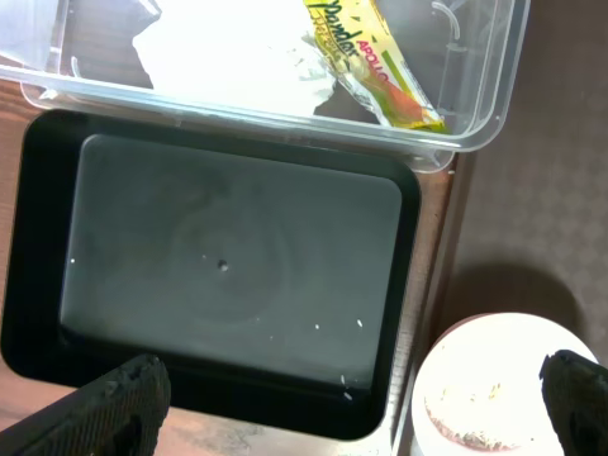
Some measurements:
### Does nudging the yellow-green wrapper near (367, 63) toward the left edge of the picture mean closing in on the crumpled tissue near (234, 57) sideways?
yes

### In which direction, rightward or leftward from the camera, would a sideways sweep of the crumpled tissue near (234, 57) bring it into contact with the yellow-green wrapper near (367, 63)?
rightward

